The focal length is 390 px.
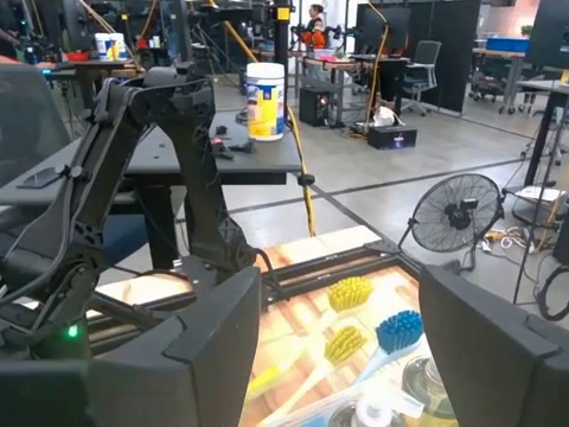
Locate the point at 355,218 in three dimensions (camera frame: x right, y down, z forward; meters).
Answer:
(0.551, 0.042, 2.948)

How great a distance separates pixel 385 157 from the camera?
14.050 feet

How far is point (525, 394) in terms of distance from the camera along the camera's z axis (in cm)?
6.1

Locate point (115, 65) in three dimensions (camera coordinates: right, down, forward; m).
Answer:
(-1.541, -1.354, 3.607)

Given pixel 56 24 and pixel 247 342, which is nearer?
pixel 247 342

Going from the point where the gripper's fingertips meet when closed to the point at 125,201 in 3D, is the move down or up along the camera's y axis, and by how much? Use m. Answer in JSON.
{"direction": "up", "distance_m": 0.051}

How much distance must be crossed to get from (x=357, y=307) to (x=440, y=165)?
12.774ft

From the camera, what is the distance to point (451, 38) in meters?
5.275

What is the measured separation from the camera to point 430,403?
1.008 ft

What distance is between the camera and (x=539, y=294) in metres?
1.992

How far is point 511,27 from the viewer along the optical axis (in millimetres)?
5027

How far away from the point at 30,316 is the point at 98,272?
68 millimetres

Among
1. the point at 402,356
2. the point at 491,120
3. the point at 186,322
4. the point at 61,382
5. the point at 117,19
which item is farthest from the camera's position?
the point at 491,120

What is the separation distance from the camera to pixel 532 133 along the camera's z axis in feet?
16.467

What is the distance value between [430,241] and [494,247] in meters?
0.623

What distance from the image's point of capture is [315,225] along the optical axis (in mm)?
2835

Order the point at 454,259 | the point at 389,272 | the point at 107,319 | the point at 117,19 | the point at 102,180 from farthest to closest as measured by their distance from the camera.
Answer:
1. the point at 117,19
2. the point at 454,259
3. the point at 389,272
4. the point at 107,319
5. the point at 102,180

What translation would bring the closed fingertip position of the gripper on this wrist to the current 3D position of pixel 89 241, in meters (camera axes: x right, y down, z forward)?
(-0.210, 0.008, 0.283)

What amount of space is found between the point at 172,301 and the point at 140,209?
399 millimetres

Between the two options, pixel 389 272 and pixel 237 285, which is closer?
pixel 237 285

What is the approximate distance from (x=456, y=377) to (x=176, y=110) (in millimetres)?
438

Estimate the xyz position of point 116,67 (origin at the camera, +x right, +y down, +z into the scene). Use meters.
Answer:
(-1.538, -1.349, 3.624)

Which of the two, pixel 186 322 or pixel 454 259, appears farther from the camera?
pixel 454 259

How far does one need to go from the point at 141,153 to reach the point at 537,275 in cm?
230.6

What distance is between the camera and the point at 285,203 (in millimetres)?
3203

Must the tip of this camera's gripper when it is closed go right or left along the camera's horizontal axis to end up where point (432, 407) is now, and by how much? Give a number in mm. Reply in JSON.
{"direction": "right", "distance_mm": 105}

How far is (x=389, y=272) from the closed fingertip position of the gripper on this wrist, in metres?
0.741
